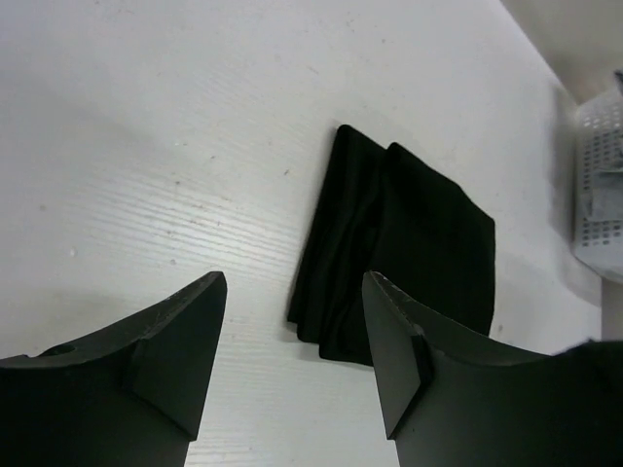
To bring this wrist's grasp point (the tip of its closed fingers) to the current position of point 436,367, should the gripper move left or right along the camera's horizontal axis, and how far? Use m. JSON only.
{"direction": "right", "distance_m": 0.028}

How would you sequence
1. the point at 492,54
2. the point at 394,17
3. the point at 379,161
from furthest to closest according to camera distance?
1. the point at 492,54
2. the point at 394,17
3. the point at 379,161

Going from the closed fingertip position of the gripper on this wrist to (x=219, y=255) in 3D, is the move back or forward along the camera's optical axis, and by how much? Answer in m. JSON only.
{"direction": "forward", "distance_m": 0.083}

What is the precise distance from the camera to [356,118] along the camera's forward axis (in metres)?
0.315

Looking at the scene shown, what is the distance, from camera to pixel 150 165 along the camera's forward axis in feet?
0.691

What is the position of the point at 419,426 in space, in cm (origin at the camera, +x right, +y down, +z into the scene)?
(2.4, 3.9, 7.9)

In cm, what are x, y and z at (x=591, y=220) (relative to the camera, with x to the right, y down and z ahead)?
(40.5, -2.6, 52.9)

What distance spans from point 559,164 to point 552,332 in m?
0.262

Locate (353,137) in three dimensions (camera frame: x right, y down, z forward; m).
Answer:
(0.038, -0.077, 0.288)

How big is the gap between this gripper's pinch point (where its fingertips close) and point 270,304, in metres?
0.107

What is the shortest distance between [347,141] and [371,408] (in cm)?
21.1

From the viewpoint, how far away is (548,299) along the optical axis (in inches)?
20.90

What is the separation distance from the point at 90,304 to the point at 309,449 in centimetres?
17.6

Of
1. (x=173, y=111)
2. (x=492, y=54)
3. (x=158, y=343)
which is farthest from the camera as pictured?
(x=492, y=54)

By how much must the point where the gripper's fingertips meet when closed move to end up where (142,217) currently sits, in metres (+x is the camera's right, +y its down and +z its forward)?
(-0.083, -0.028, 0.057)

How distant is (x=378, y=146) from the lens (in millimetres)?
303

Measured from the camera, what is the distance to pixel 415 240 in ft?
1.034

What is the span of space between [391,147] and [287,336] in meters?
0.164

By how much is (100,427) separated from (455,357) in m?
0.061

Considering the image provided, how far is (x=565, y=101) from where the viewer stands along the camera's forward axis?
24.79 inches

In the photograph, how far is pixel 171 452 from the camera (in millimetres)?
93

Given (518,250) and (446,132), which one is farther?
(518,250)

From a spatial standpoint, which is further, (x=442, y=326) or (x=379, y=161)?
(x=379, y=161)

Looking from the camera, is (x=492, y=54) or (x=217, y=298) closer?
(x=217, y=298)

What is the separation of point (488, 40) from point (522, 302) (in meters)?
0.334

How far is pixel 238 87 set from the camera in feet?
0.815

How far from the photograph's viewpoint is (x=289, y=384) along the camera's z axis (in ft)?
0.842
